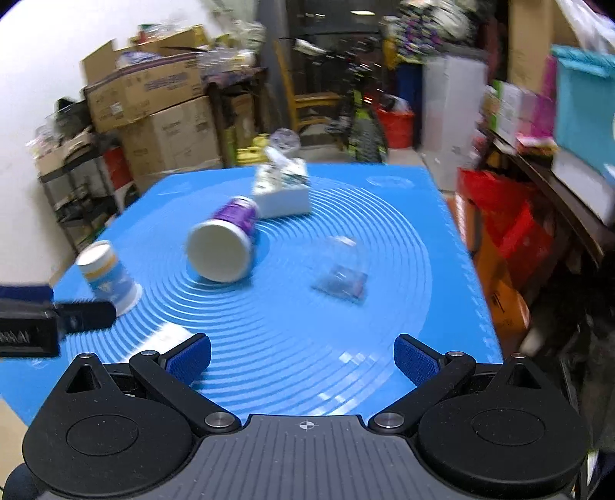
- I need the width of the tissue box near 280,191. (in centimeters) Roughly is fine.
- 9 centimeters
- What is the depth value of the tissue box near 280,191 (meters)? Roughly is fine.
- 0.43 meters
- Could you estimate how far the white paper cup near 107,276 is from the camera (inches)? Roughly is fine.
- 12 inches
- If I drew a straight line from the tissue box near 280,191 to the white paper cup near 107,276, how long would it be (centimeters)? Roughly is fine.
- 28 centimeters
